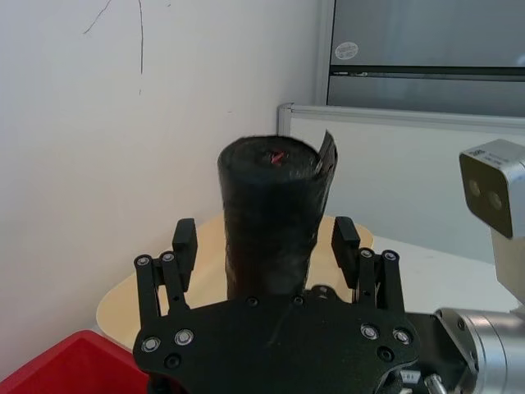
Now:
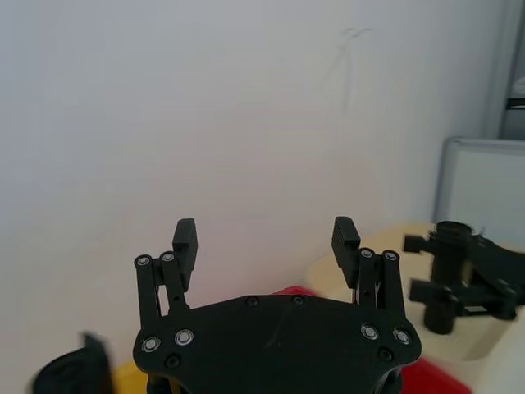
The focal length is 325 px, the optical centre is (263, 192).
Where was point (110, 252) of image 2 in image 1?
out of view
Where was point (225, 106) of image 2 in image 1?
out of view
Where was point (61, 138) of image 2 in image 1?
out of view
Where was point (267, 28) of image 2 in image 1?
out of view
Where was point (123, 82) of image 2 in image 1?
out of view
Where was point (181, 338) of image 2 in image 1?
on the gripper
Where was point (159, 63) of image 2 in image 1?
out of view
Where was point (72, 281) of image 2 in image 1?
out of view
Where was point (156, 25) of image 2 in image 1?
out of view
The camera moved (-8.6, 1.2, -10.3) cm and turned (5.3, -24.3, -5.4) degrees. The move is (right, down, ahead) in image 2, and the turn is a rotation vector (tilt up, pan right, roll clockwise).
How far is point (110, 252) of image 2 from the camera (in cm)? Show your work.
Match in image 1: out of view, so can't triangulate
Depth by eye ≈ 34.8 cm
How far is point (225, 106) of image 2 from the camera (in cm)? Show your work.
Match in image 1: out of view, so can't triangulate
Depth by eye ≈ 41.4 cm
